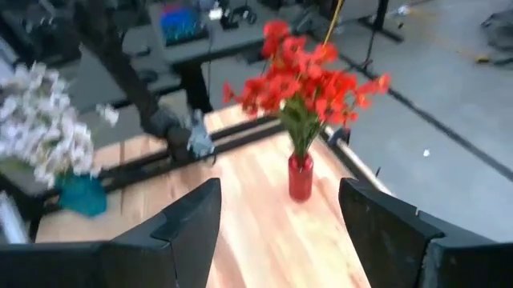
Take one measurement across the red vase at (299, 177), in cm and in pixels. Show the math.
Real size ~ 4.8 cm
Opposite edges: (288, 177), (312, 177)
Size in the image = 312 - 288 = 24 px
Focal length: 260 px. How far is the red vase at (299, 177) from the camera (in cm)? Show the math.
Distance from the camera = focal length * real size / size in the image = 260 * 4.8 / 24 = 52.0 cm
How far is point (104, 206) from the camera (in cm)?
61.3
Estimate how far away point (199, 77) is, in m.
0.92
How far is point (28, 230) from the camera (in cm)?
59.8
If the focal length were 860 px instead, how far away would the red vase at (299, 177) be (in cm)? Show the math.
Distance from the camera = focal length * real size / size in the image = 860 * 4.8 / 24 = 172.0 cm
